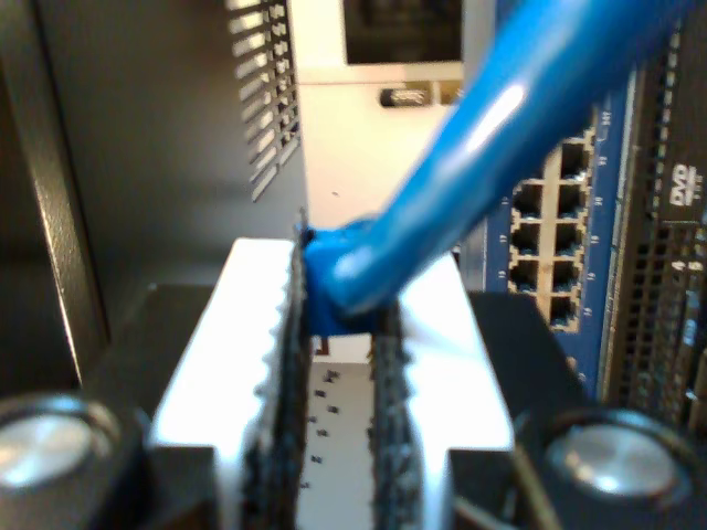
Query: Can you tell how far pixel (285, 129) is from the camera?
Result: 549 millimeters.
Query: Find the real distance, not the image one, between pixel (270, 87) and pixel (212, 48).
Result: 108 millimeters.
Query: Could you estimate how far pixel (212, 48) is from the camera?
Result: 398 millimeters.
